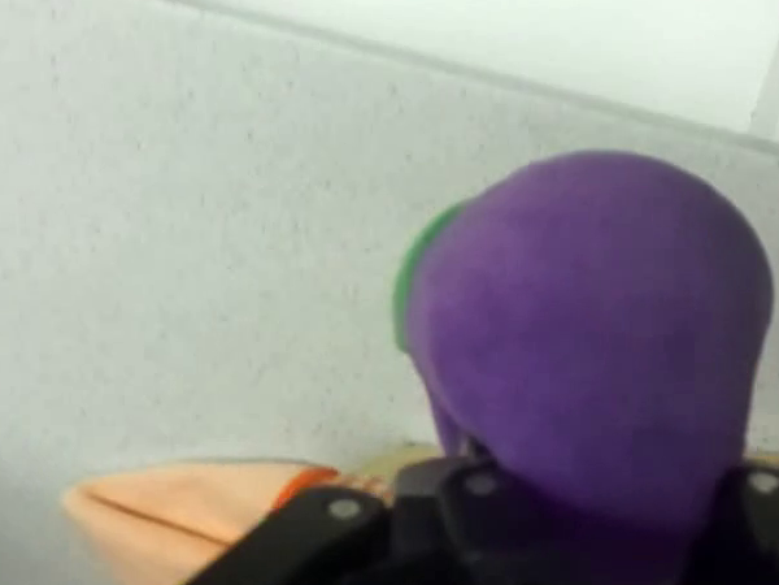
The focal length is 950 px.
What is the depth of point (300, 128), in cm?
40.4
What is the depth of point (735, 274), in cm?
13.8
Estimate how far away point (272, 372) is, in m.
0.452
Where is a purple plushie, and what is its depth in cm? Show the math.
Location: (587, 297)
Edge pixels: (498, 462), (742, 216)
Apparent size = sqrt((742 - 498)^2 + (462 - 216)^2) = 346 px
Physical size: about 5.3 cm
Depth = focal length * physical size / apparent size = 950 * 5.3 / 346 = 14.6 cm
